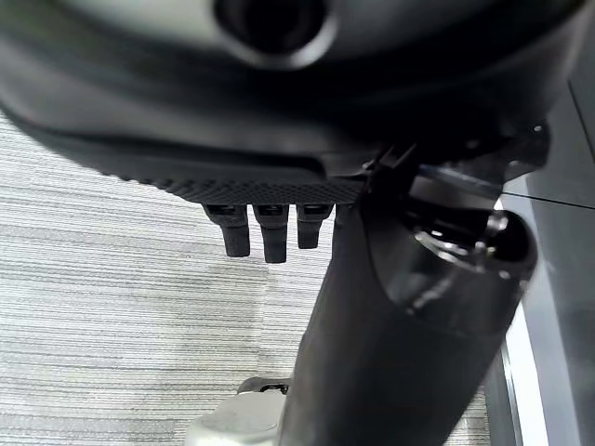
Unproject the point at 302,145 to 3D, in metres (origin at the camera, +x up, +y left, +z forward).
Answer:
(0.019, 0.002, 0.061)

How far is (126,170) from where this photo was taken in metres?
0.067

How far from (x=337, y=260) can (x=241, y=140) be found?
0.038 meters

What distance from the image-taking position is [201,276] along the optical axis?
1.932 feet

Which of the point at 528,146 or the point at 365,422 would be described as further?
the point at 365,422

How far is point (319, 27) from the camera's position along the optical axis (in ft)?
0.135

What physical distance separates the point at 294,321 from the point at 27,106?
0.592 meters

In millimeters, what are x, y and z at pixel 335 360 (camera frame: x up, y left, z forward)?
(-34, -7, 76)

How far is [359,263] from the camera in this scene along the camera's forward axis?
0.065 m

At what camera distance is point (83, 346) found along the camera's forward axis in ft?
1.696

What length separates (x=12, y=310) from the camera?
507mm

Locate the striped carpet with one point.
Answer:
(112, 317)

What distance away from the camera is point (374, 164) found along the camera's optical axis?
0.066 metres

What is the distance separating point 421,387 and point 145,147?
81 millimetres

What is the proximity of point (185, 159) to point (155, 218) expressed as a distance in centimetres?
61.4

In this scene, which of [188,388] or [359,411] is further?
[188,388]

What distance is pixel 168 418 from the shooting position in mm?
516

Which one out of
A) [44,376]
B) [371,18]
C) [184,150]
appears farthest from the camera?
[44,376]
